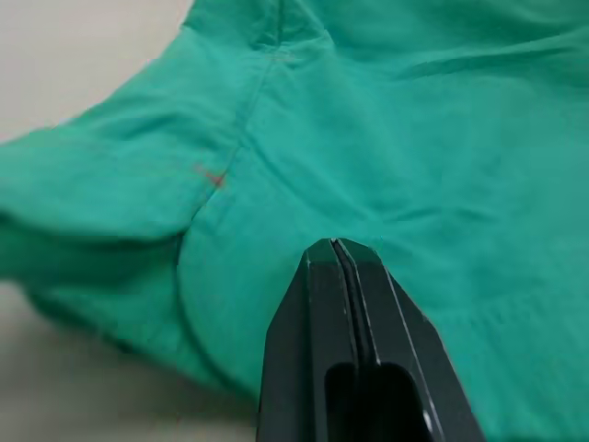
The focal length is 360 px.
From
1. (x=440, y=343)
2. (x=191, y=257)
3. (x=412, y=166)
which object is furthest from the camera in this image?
(x=412, y=166)

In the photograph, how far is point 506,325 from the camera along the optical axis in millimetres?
87

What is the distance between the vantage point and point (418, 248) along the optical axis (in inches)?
4.03

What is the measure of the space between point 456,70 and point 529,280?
0.328 feet

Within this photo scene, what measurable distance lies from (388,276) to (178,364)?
0.157ft

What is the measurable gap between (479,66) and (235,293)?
0.14m

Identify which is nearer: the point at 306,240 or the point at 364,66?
the point at 306,240

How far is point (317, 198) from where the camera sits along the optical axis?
111mm

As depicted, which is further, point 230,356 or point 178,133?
point 178,133

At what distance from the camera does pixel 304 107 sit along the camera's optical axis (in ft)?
0.45

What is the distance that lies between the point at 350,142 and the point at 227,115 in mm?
43

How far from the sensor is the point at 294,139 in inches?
4.89

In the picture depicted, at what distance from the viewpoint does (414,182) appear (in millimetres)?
117

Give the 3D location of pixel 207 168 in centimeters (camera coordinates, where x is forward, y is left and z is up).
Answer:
(10.7, 2.6, 1.5)

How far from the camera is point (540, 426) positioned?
0.235 feet

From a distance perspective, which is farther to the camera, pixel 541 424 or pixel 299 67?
pixel 299 67

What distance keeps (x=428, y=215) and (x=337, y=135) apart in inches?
1.67

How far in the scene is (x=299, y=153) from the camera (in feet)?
0.40

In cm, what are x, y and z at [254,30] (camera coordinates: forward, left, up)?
(16.3, 1.8, 8.6)

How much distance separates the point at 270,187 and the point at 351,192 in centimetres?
2.6

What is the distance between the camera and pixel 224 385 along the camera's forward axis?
7.6 cm

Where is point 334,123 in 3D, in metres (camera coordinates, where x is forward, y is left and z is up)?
(0.131, -0.015, 0.035)

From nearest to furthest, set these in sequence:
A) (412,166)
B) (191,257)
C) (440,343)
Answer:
1. (440,343)
2. (191,257)
3. (412,166)
